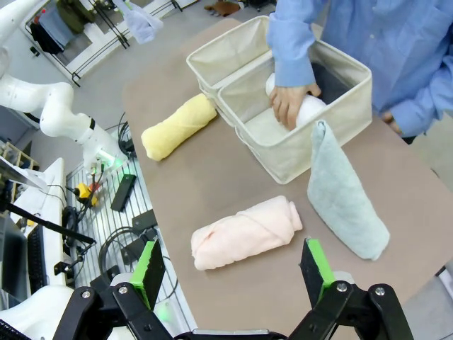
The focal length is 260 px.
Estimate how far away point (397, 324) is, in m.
0.066
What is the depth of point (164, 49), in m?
3.015
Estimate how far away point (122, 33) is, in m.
3.637
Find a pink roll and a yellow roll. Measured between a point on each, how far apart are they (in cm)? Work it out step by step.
Pink roll: pixel (262, 228), depth ≈ 44.4 cm
Yellow roll: pixel (161, 138), depth ≈ 67.2 cm
Gap in the image plane ≈ 30.8 cm
Depth gap = 67.2 - 44.4 = 22.8 cm
Distance = sqrt(gap in the image plane^2 + depth gap^2) = sqrt(30.8^2 + 22.8^2) = 38.3 cm
